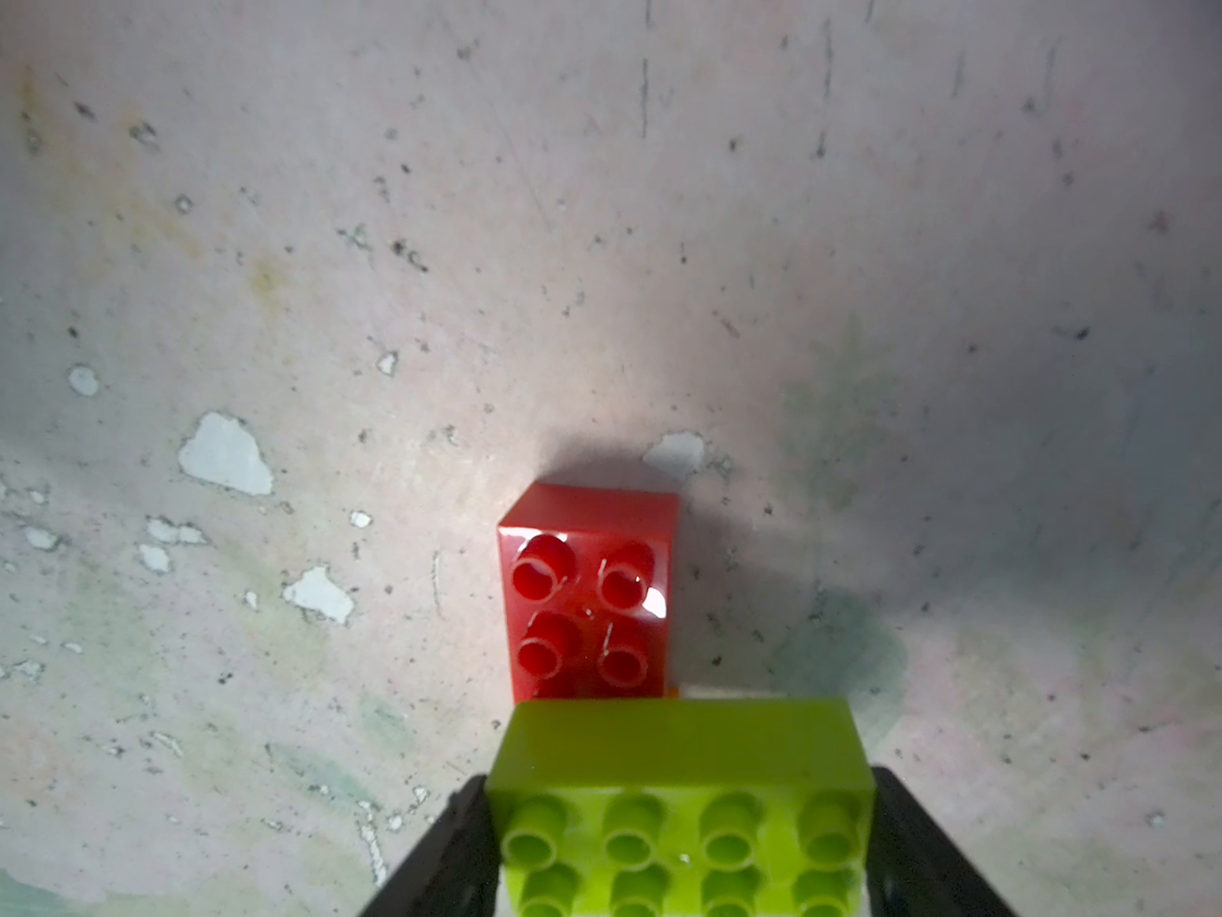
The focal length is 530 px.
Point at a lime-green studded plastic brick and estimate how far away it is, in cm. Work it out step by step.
Location: (661, 806)
Opposite edges: (493, 815), (870, 815)
Size in the image = 870 - 493 = 377 px
Actual size ≈ 5.8 cm
Depth = focal length × actual size / size in the image = 530 × 5.8 / 377 = 8.2 cm
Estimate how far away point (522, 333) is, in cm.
10.5
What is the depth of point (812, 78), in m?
0.086
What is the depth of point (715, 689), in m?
0.130
